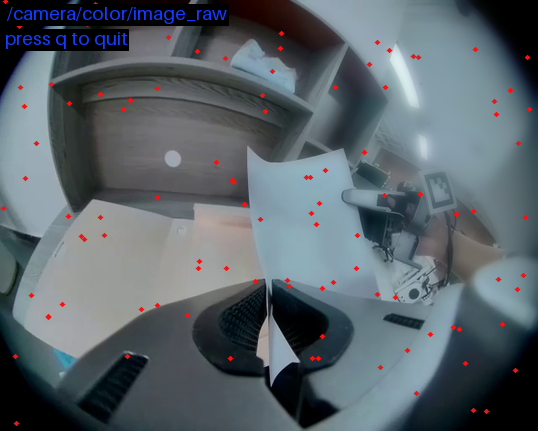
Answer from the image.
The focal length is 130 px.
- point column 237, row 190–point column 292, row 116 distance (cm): 30.5
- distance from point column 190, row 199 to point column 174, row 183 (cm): 8.0
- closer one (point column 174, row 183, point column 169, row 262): point column 169, row 262
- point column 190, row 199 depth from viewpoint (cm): 37.5
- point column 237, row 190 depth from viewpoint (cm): 46.1
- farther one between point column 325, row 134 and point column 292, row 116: point column 325, row 134
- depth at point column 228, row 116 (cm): 28.8
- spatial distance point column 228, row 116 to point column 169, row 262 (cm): 38.6
